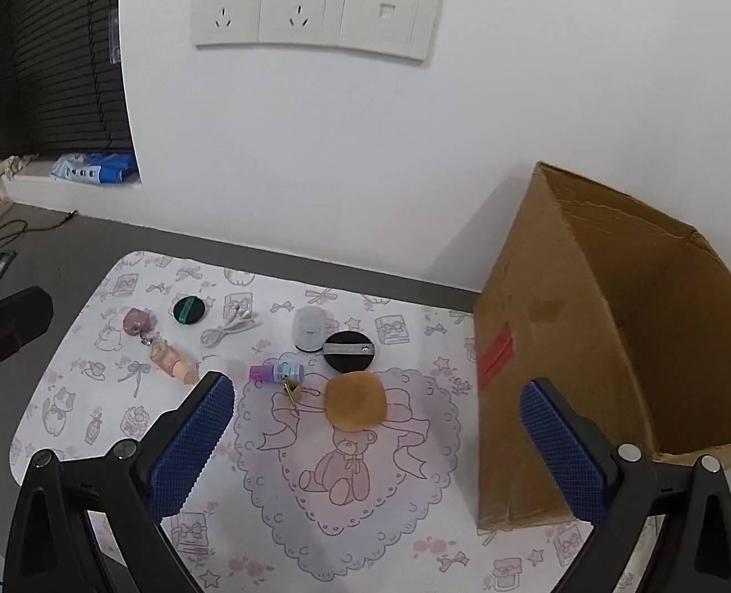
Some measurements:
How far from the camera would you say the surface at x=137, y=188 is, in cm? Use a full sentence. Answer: The distance from the camera to the surface at x=137, y=188 is 43.3 cm.
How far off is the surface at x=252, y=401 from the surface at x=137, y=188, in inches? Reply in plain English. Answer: Straight-line distance, the surface at x=137, y=188 to the surface at x=252, y=401: 14.8 in.
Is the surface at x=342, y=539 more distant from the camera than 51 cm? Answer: nope
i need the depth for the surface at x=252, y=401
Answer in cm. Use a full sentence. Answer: The surface at x=252, y=401 appears at a camera distance of 33.4 cm.
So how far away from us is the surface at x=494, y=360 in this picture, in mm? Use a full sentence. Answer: From the lens, the surface at x=494, y=360 is about 337 mm away.
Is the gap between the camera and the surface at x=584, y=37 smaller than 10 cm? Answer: nope
